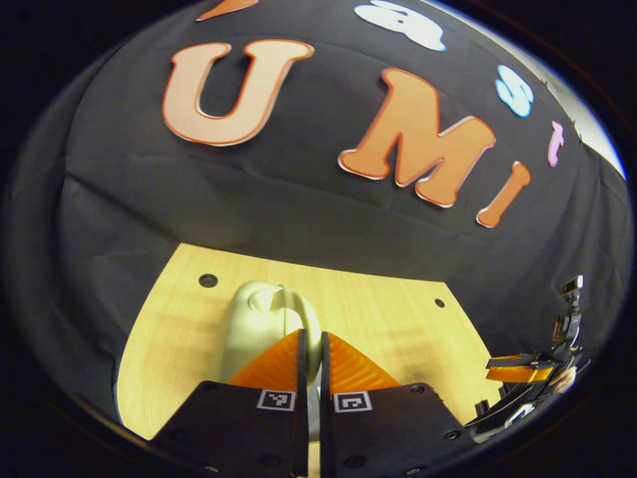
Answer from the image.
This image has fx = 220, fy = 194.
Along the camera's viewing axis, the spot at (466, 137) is 368 mm out.
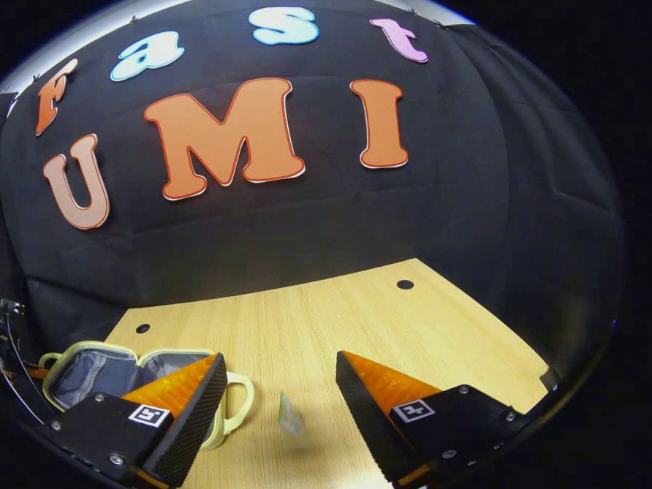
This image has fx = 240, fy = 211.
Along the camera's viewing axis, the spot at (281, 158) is 537 mm out.
